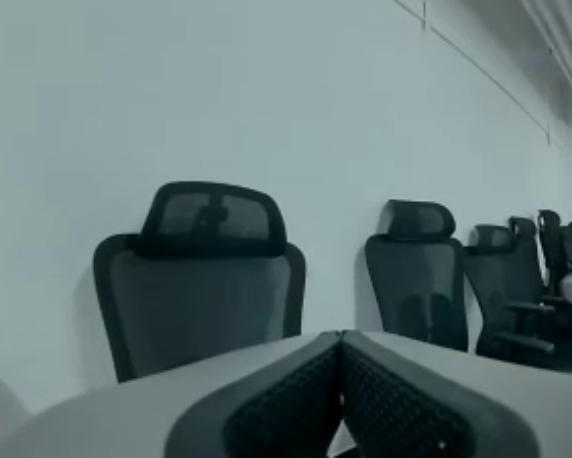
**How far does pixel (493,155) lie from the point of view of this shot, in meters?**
1.707

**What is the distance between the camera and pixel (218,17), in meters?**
0.779

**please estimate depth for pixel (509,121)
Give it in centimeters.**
186.9

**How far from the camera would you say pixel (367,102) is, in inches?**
43.3

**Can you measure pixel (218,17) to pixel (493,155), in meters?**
1.842

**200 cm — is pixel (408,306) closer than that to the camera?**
Yes.

